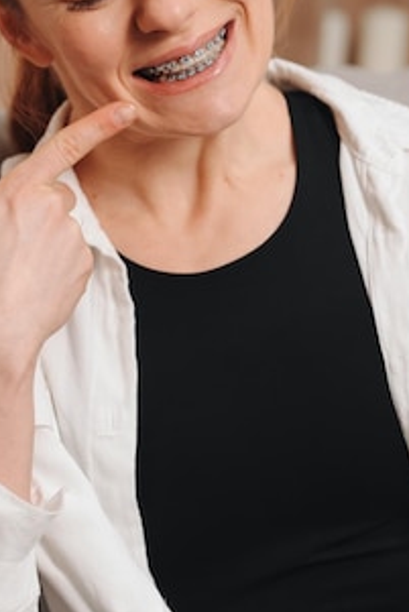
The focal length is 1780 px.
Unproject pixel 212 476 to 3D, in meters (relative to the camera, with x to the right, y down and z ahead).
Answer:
(0.01, 0.13, 1.39)

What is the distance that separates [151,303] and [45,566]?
224 millimetres

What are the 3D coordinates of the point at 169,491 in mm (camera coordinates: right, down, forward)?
(-27, 145, 1387)

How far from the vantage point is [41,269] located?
127 cm

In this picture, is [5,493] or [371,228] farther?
[371,228]

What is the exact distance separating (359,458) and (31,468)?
0.92ft

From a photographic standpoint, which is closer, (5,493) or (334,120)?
(5,493)

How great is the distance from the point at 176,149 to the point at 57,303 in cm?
25

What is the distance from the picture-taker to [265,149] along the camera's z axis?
1499 millimetres

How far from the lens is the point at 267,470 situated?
1.39 m

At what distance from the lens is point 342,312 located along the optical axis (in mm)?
1428

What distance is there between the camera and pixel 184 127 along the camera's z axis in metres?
1.39

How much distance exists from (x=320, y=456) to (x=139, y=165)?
0.28 metres

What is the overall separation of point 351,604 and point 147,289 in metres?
0.30

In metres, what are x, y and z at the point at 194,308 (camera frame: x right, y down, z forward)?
(-0.01, 0.00, 1.41)

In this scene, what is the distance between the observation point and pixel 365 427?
1415 mm

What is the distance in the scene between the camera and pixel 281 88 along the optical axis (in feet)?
5.20

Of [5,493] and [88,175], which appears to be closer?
[5,493]

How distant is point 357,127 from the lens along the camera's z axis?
150cm

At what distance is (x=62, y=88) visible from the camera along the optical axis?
1581mm

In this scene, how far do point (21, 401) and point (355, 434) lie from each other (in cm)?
31
